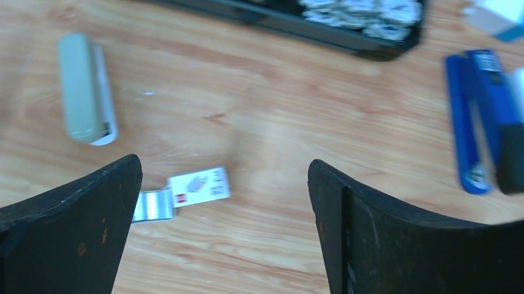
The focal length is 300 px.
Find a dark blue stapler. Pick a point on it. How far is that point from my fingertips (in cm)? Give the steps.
Where the fingertips would meet: at (223, 163), depth ≈ 14.9 cm
Dark blue stapler: at (479, 93), depth ≈ 29.0 cm
Forward = object depth - fingertip depth = 29.0 - 14.9 = 14.1 cm
Right of the fingertips ≈ 24.9 cm
Down from the fingertips ≈ -5.2 cm
Distance = √(forward² + right² + down²) = √(14.1² + 24.9² + (-5.2)²) = 29.1 cm
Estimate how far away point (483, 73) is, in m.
0.287
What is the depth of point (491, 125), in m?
0.279
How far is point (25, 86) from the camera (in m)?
0.304
